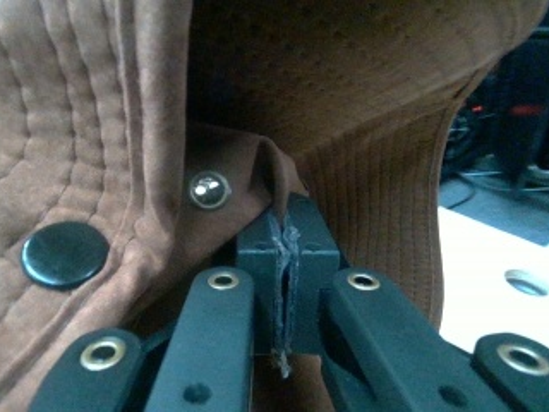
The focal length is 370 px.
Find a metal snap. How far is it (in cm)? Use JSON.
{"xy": [208, 189], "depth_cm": 9.2}
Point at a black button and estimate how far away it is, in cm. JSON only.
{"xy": [64, 253], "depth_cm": 8.7}
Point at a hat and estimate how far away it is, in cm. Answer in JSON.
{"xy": [0, 155], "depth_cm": 10.8}
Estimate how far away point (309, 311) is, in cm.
8.2
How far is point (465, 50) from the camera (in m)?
0.098
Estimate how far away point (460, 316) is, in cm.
40.4
